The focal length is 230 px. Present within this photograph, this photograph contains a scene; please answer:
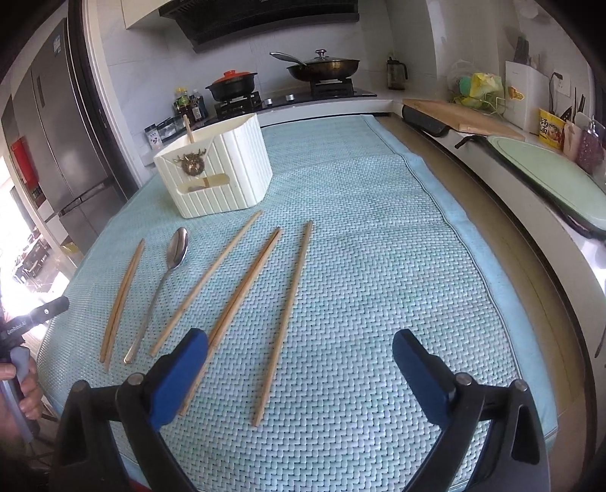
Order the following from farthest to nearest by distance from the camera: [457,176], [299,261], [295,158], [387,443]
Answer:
1. [295,158]
2. [457,176]
3. [299,261]
4. [387,443]

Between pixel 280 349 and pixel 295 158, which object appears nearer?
pixel 280 349

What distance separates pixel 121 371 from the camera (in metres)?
0.18

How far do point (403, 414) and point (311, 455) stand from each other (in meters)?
0.07

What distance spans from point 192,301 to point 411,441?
0.25 m

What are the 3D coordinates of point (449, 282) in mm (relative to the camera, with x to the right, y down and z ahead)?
(148, 21, 195)

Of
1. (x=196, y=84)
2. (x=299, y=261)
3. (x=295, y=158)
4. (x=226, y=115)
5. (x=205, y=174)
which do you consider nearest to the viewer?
(x=299, y=261)

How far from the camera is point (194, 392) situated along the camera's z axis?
0.17 meters

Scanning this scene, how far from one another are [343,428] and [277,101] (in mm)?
1044

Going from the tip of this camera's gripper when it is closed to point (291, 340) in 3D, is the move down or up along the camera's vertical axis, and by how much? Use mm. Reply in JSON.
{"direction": "down", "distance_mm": 30}

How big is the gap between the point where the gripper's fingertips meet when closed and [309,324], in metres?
0.07

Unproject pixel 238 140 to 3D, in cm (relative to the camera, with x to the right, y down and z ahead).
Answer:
(-8.3, -16.4, 27.6)

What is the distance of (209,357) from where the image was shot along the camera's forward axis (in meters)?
0.19

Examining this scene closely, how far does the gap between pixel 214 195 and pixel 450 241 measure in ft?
1.10

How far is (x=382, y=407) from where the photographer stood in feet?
0.45

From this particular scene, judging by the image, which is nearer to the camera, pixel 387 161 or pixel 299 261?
pixel 299 261

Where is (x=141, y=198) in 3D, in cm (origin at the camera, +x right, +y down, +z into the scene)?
(-44.9, -17.9, 53.3)

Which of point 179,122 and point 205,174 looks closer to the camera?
point 205,174

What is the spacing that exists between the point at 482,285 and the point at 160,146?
3.783ft

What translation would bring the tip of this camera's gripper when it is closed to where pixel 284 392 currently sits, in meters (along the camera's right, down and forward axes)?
(-0.013, 0.064, 0.030)

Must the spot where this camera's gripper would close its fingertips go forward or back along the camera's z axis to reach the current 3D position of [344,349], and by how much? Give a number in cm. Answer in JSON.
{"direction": "forward", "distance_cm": 4.7}

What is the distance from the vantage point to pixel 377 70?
0.92 m

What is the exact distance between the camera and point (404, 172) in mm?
355

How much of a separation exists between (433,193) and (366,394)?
29.8 cm

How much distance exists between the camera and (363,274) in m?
0.23

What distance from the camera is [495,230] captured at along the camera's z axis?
0.750 feet

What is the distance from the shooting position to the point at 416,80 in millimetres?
732
